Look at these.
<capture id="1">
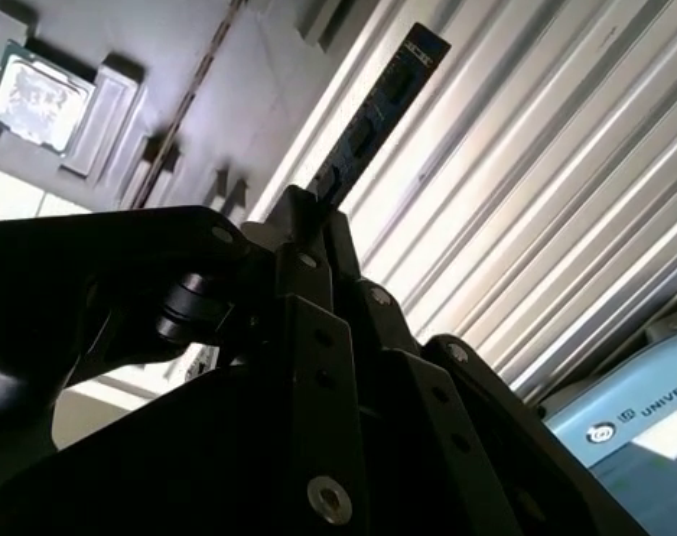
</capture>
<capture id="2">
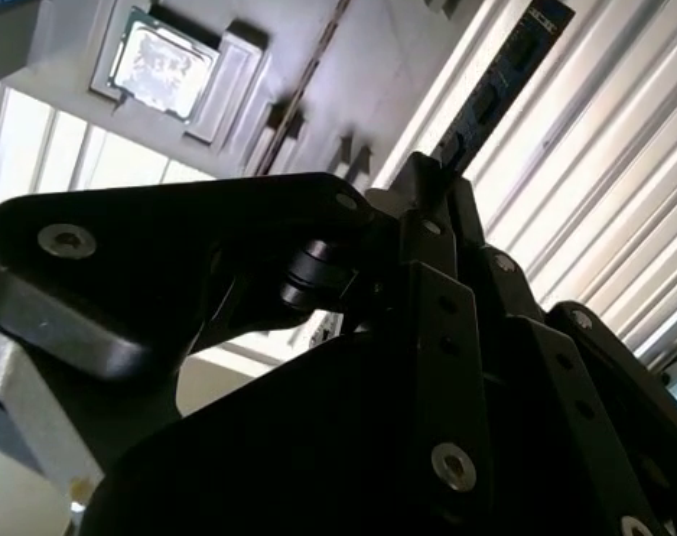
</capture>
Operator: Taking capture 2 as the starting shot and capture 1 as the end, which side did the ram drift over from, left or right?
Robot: Right.
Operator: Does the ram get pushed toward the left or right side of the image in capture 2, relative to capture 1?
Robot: Right.
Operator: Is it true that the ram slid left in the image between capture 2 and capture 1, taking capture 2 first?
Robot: Yes.
